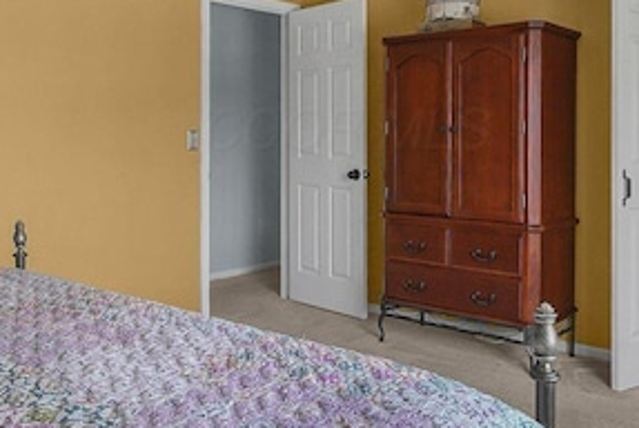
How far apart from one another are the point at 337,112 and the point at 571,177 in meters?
1.62

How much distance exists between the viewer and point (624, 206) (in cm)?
331

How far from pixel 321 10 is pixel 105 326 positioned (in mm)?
3246

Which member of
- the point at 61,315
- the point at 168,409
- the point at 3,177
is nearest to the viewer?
the point at 168,409

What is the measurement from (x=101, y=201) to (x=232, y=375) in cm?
273

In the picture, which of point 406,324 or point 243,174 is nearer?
point 406,324

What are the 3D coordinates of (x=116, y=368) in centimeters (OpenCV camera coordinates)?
(-44, 33, 157)

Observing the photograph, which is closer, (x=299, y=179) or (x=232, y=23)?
(x=299, y=179)

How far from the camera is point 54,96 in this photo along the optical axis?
3.72 meters

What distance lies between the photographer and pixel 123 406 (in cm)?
136

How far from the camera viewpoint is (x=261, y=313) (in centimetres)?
480

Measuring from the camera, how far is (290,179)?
502 centimetres

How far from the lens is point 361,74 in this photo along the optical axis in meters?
4.48

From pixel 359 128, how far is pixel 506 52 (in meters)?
1.30

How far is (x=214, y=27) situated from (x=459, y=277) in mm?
3357

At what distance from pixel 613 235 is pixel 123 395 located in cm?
268

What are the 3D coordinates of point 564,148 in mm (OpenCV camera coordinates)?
(1362, -373, 3700)

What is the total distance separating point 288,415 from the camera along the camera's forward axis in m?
1.30

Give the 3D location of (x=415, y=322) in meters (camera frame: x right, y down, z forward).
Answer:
(0.62, 0.67, 4.46)

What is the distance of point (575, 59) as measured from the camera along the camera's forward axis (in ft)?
12.2

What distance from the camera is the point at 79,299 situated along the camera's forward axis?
7.28 ft

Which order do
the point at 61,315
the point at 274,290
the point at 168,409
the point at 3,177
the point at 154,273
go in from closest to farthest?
the point at 168,409 < the point at 61,315 < the point at 3,177 < the point at 154,273 < the point at 274,290

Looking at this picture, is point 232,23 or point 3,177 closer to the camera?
point 3,177
